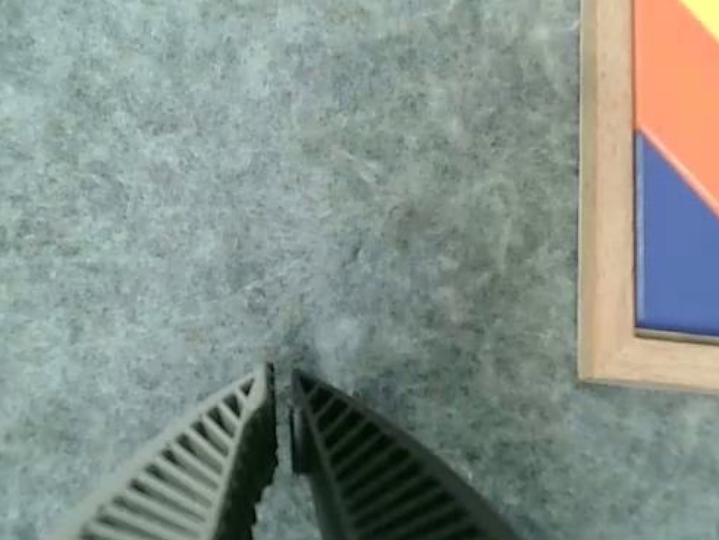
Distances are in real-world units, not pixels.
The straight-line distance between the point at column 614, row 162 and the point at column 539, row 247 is 1.1 inches.
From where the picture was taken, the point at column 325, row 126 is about 6.8 inches away.
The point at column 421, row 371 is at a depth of 6.2 inches.
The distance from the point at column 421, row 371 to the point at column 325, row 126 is 2.7 inches.
